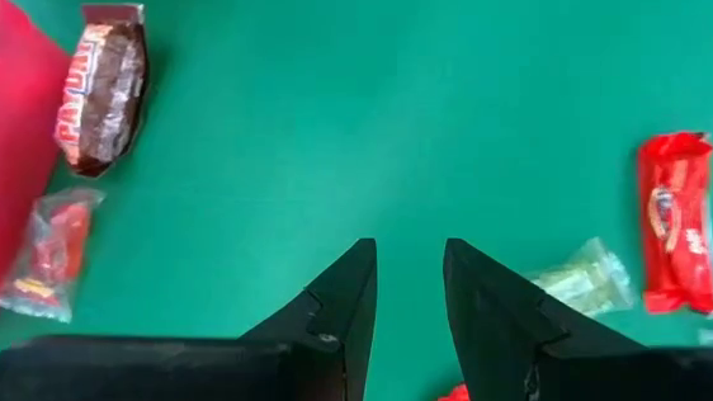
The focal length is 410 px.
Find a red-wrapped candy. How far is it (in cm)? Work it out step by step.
Location: (674, 155)
Edge pixels: (675, 134), (683, 303)
Apparent span = √((683 − 675)² + (303 − 134)²) = 169 px
Real span ≈ 8.4 cm
Distance from the camera = focal length × real span / apparent span = 410 × 8.4 / 169 = 20.4 cm
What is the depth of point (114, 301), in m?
0.223
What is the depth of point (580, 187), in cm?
22.1
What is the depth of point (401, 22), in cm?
24.1
